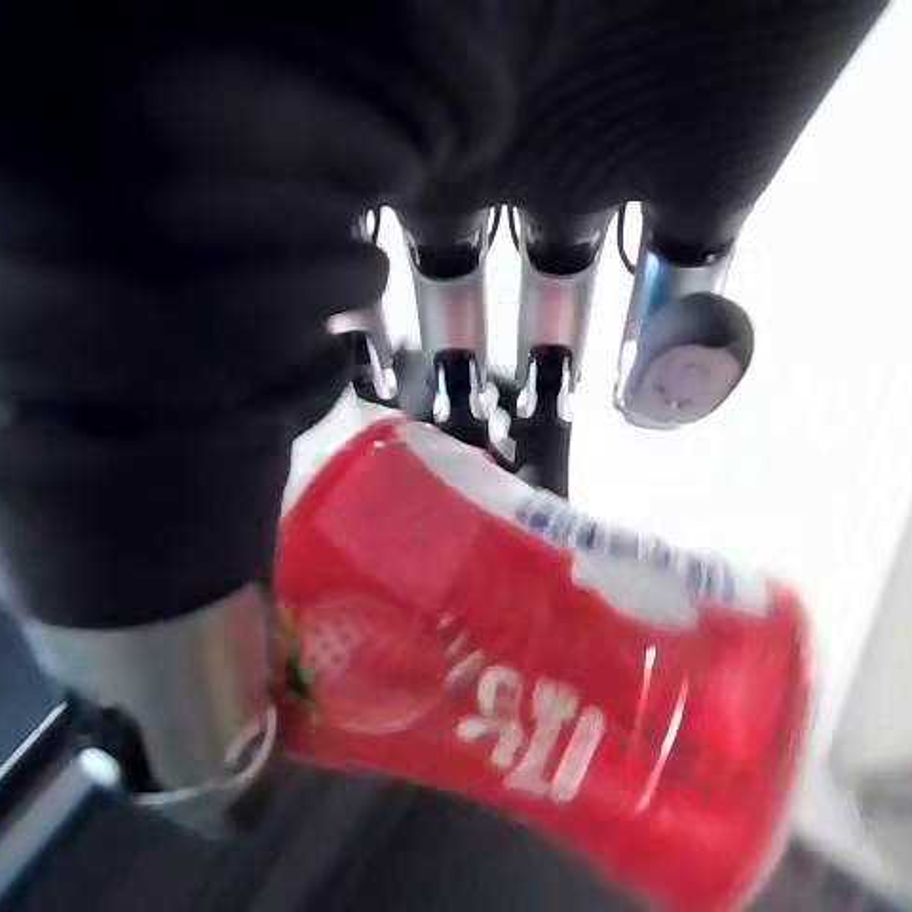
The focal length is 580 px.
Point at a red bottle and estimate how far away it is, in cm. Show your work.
Position in the image: (508, 650)
Opposite edges: (483, 800), (598, 523)
Size in the image = sqrt((598 - 483)^2 + (800 - 523)^2) = 300 px
Real size ≈ 4.9 cm
Depth = focal length * real size / size in the image = 580 * 4.9 / 300 = 9.5 cm
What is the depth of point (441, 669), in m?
0.088
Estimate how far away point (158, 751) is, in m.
0.073
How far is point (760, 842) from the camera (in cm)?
8.4
